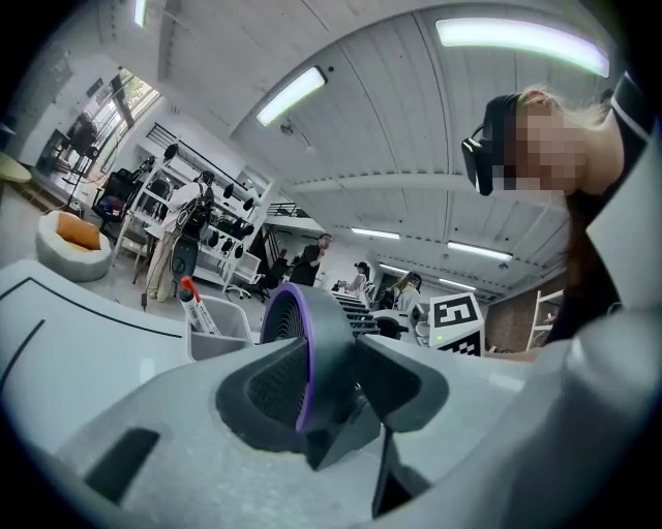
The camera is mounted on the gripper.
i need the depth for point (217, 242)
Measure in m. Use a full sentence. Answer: Point (217, 242) has a depth from the camera of 2.3m.
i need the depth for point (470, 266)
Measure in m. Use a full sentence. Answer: Point (470, 266) has a depth from the camera of 3.5m.
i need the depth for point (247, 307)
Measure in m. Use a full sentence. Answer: Point (247, 307) has a depth from the camera of 2.5m.
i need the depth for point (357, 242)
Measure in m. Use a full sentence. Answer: Point (357, 242) has a depth from the camera of 5.2m.
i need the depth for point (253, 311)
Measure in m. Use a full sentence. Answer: Point (253, 311) has a depth from the camera of 2.5m.
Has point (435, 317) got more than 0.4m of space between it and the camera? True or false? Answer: false
